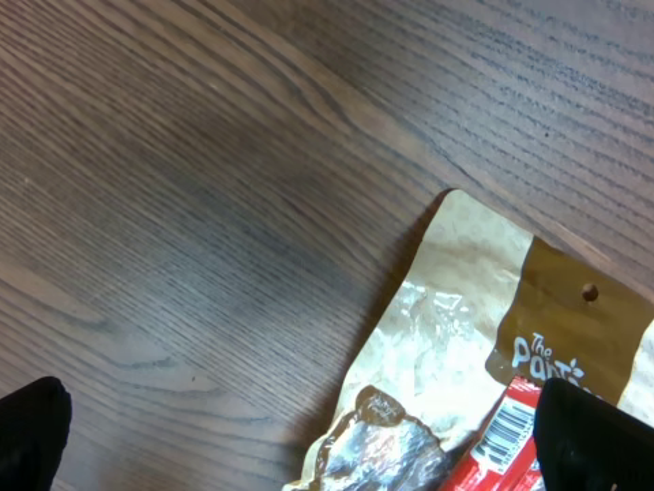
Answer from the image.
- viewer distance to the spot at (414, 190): 20 cm
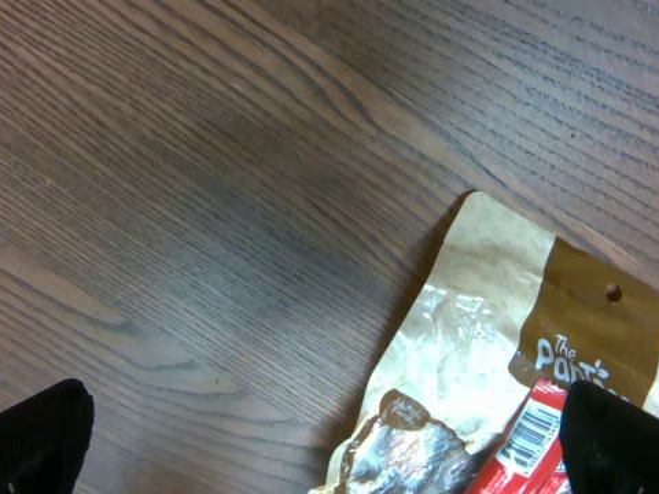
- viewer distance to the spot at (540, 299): 19 cm
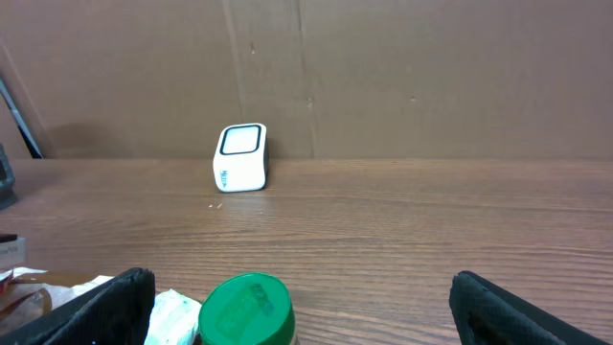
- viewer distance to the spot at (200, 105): 68 cm
